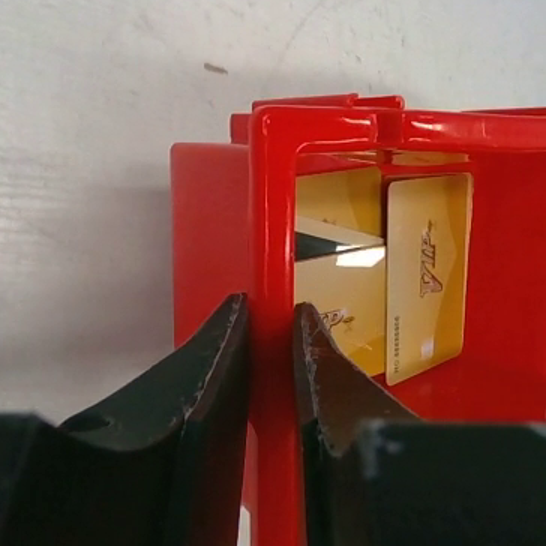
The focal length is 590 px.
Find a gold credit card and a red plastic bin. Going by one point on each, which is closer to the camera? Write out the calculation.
Gold credit card: pixel (429, 209), depth ≈ 24.9 cm
Red plastic bin: pixel (231, 189), depth ≈ 16.6 cm
Compare the depths: 16.6 < 24.9
Answer: red plastic bin
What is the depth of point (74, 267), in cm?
23.8
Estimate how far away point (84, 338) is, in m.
0.24
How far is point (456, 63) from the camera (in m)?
0.37
